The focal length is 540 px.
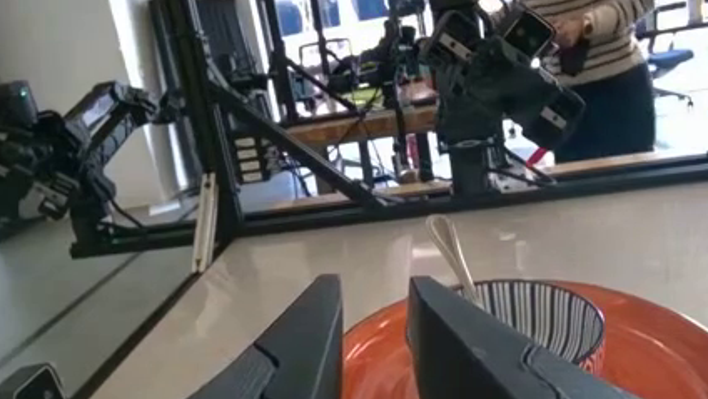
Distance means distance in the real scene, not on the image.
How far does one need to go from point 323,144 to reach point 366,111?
191 millimetres

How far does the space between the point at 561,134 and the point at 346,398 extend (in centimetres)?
37.8

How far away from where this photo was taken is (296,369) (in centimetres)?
6.7

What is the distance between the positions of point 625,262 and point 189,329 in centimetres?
44.7

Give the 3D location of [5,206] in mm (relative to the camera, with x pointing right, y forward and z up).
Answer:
(-472, 714, -9)

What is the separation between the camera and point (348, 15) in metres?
4.535

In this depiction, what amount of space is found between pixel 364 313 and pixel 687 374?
0.912 ft

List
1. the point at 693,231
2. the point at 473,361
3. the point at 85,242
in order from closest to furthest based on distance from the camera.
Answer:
the point at 473,361 < the point at 693,231 < the point at 85,242

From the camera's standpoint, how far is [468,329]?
0.081 m

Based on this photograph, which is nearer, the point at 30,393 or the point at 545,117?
the point at 30,393

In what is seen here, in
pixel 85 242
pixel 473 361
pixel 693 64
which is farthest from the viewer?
pixel 693 64

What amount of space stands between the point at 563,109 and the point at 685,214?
201mm

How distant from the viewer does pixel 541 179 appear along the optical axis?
0.788m

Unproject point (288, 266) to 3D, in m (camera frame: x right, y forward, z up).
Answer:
(-0.085, 0.688, -0.085)

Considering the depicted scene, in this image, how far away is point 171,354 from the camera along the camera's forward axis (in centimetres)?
51.2

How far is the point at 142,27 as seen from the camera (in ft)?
14.652

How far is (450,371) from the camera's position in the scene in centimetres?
8.3

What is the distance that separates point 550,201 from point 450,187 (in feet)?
0.473

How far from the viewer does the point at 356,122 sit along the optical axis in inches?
71.57

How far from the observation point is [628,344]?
1.240 ft

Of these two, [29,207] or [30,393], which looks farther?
[29,207]

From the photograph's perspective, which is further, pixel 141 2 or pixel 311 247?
pixel 141 2

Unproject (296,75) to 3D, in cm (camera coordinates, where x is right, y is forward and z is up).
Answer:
(-25.4, 237.6, 53.9)
